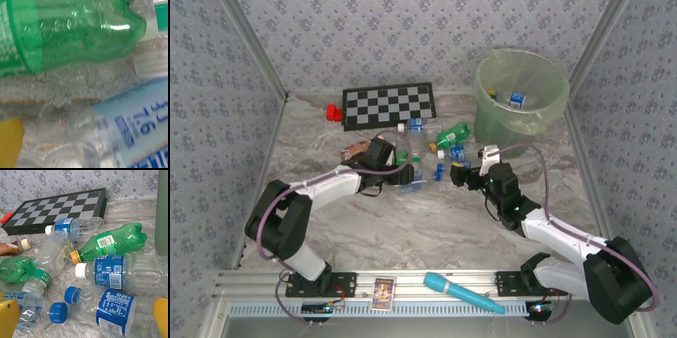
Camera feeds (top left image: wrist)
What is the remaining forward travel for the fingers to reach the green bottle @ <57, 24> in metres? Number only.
0.018

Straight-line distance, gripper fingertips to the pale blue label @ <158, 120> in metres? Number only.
0.030

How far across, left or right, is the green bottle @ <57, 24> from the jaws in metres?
0.025 left

